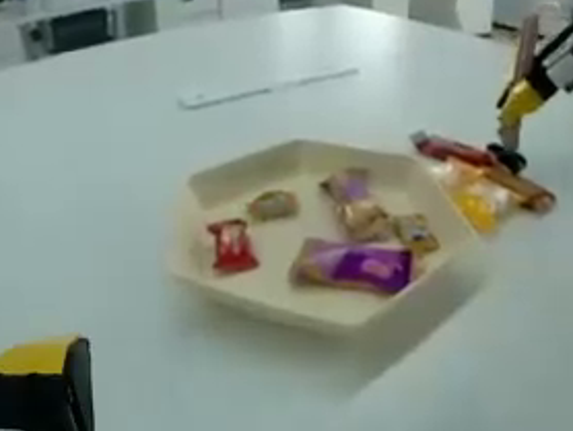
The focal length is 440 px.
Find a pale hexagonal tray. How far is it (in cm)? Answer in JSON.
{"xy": [217, 192], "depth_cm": 35.0}
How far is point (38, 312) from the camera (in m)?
0.235
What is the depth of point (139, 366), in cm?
21.3
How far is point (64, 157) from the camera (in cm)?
43.3
